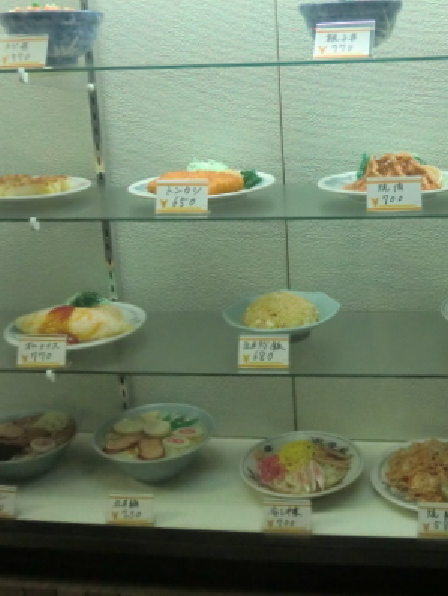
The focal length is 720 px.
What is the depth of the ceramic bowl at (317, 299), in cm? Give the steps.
Endpoints: (222, 312), (338, 312)
Physical size: about 18.2 cm
Apparent size = 338 - 222 = 116 px
Distance from the camera = focal length * physical size / apparent size = 720 * 18.2 / 116 = 113.0 cm
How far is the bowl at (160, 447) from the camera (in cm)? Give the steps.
Endpoints: (100, 455), (211, 418)
Physical size: about 19.7 cm
Apparent size = sqrt((211 - 100)^2 + (455 - 418)^2) = 117 px
Distance from the camera = focal length * physical size / apparent size = 720 * 19.7 / 117 = 121.2 cm
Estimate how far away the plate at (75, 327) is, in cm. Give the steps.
Endpoints: (4, 335), (146, 318)
Physical size: about 22.6 cm
Apparent size = sqrt((146 - 4)^2 + (335 - 318)^2) = 143 px
Distance from the camera = focal length * physical size / apparent size = 720 * 22.6 / 143 = 113.8 cm
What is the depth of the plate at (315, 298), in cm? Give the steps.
Endpoints: (222, 312), (337, 312)
Physical size: about 18.1 cm
Apparent size = 337 - 222 = 115 px
Distance from the camera = focal length * physical size / apparent size = 720 * 18.1 / 115 = 113.3 cm
